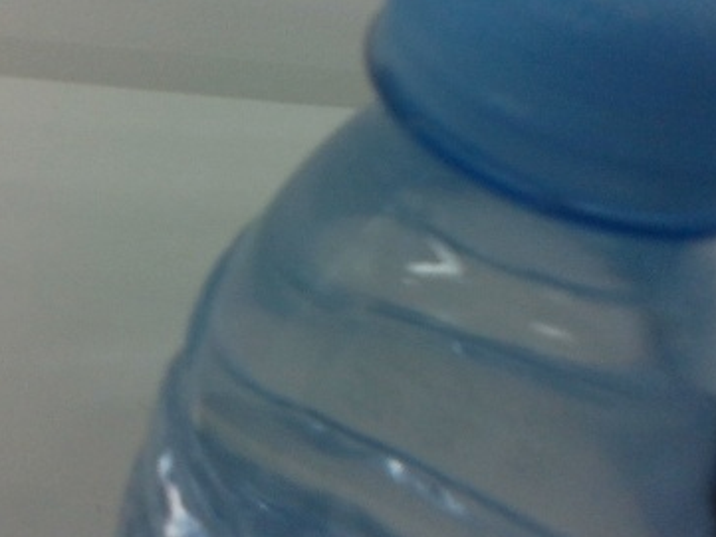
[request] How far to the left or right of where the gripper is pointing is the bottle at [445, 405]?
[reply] 3.6 cm to the right.
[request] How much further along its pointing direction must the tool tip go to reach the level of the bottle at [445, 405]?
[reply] Roughly 10.1 cm.
